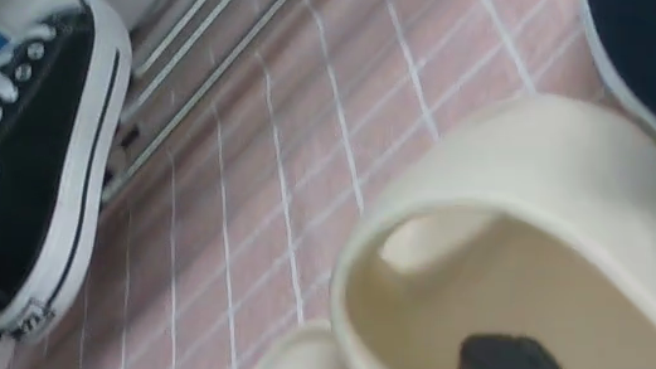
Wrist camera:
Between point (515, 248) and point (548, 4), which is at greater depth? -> Point (548, 4)
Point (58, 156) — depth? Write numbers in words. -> Sixty-one centimetres
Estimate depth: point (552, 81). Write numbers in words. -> Forty-eight centimetres
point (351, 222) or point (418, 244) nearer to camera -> Point (418, 244)
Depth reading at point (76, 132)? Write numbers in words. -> Sixty-three centimetres
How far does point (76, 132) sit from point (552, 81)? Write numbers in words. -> Twenty-eight centimetres
